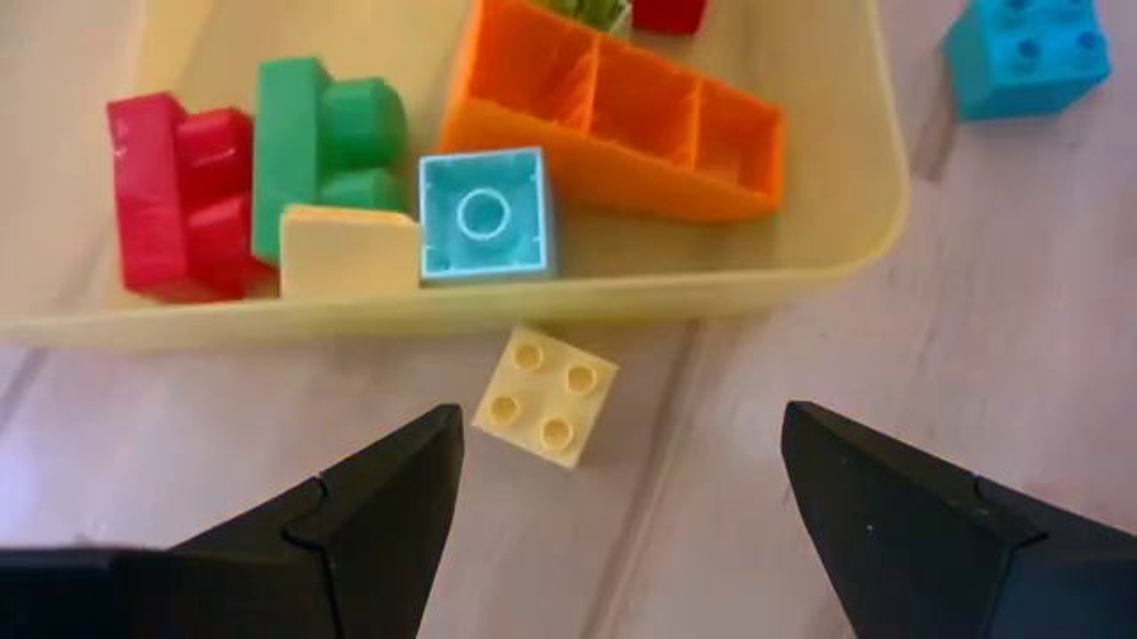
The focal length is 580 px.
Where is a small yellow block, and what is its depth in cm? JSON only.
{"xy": [546, 393], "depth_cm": 16.1}
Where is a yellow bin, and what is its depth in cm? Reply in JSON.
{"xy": [795, 50], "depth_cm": 19.4}
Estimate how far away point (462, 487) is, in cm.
17.8
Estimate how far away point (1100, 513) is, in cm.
16.0
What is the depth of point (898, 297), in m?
0.177
